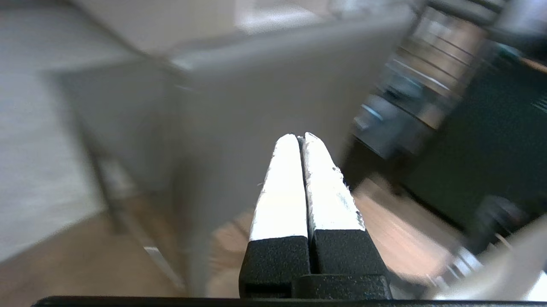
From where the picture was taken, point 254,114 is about 246 mm away.
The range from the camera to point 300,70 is 255 mm.
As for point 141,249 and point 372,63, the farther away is point 141,249.
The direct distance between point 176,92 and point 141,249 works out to 824 mm.
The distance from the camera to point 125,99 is 462 mm.
